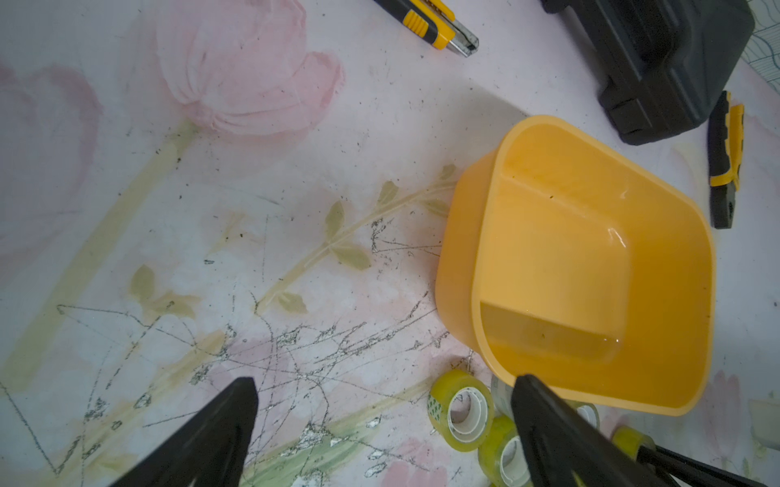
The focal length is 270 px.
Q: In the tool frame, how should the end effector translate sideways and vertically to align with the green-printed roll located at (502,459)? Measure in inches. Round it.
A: 3 in right, 6 in down
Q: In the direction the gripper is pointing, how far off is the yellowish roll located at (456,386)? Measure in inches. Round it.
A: 3 in
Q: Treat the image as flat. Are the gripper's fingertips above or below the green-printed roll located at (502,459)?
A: above
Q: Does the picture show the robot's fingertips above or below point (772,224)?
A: below
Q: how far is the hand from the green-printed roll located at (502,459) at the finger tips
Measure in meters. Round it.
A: 0.18 m
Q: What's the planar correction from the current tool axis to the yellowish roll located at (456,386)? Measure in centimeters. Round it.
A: 5 cm right, 9 cm down
